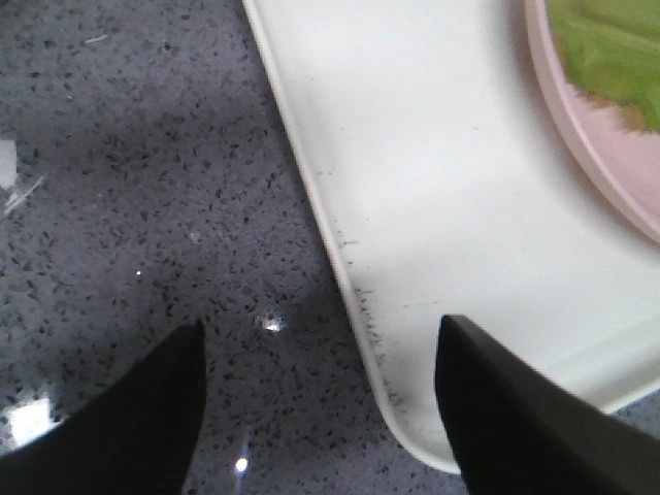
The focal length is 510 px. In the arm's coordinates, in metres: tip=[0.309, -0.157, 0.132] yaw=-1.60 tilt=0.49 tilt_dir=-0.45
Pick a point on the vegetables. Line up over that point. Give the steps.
Vegetables: at (608, 53)
Spot straight below the gripper: (283, 326)
Gap right in the picture ~ 0.117 m
Gap up in the picture ~ 0.097 m
Picture right, in the arm's axes = (cos(yaw), sin(yaw)) = (cos(-1.60), sin(-1.60)) = (-0.029, -1.000)
Picture up, in the arm's axes = (-sin(yaw), cos(yaw)) = (1.000, -0.029)
Move = gap right * picture right + gap up * picture up = 0.117 * (-0.029, -1.000) + 0.097 * (1.000, -0.029) = (0.094, -0.120) m
New position = tip + move = (0.309, -0.157) + (0.094, -0.120) = (0.403, -0.277) m
Distance to move = sqrt(0.094**2 + (-0.120)**2) = 0.152 m
Lined up to begin with (within 0.02 m)? 0.152 >= 0.02, so no
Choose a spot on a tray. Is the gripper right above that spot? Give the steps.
Tray: at (443, 155)
Spot straight below the gripper: (283, 326)
Gap right in the picture ~ 0.057 m
Gap up in the picture ~ 0.059 m
Picture right, in the arm's axes = (cos(yaw), sin(yaw)) = (cos(-1.60), sin(-1.60)) = (-0.029, -1.000)
Picture up, in the arm's axes = (-sin(yaw), cos(yaw)) = (1.000, -0.029)
Move = gap right * picture right + gap up * picture up = 0.057 * (-0.029, -1.000) + 0.059 * (1.000, -0.029) = (0.057, -0.059) m
New position = tip + move = (0.309, -0.157) + (0.057, -0.059) = (0.366, -0.216) m
Distance to move = sqrt(0.057**2 + (-0.059)**2) = 0.082 m
Lined up (within 0.02 m)? 0.082 >= 0.02, so no
